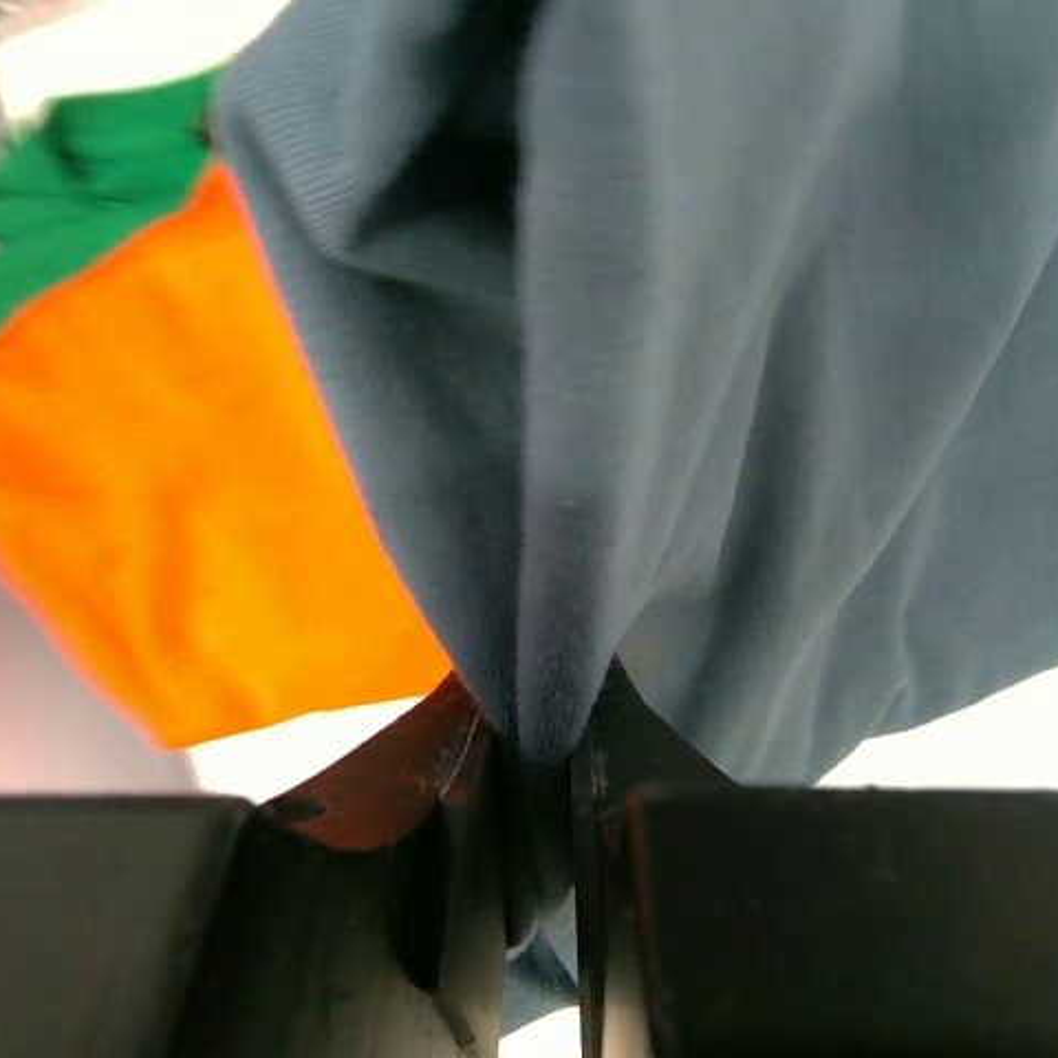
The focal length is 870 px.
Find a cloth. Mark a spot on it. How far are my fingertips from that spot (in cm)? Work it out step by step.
Where the fingertips would meet: at (549, 641), depth ≈ 14.9 cm
Cloth: at (133, 450), depth ≈ 29.2 cm
Ahead = object depth − fingertip depth = 29.2 − 14.9 = 14.3 cm
Right of the fingertips ≈ -14.8 cm
Down from the fingertips ≈ -4.8 cm
Distance = √(ahead² + right² + down²) = √(14.3² + (-14.8)² + (-4.8)²) = 21.1 cm
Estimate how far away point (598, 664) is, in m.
0.099
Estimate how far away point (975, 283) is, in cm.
19.4
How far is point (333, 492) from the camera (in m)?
0.280
